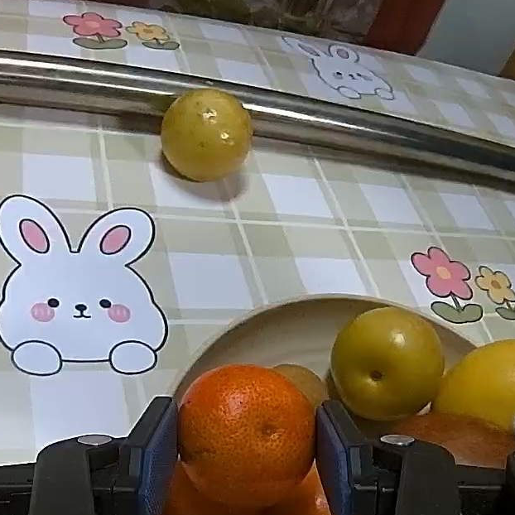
Which has less clearance from the photo's bottom edge, the orange at pixel x=243, y=421 or the yellow fruit at pixel x=206, y=126?
the orange
Tearing strips off a print of this image starting at its bottom, which of the yellow fruit at pixel x=206, y=126 or the orange at pixel x=243, y=421 is torn away first?
the orange
For an observer way out past the yellow fruit at pixel x=206, y=126 and the orange at pixel x=243, y=421, facing the camera, which would be the background object, the orange at pixel x=243, y=421 or the yellow fruit at pixel x=206, y=126?
the orange
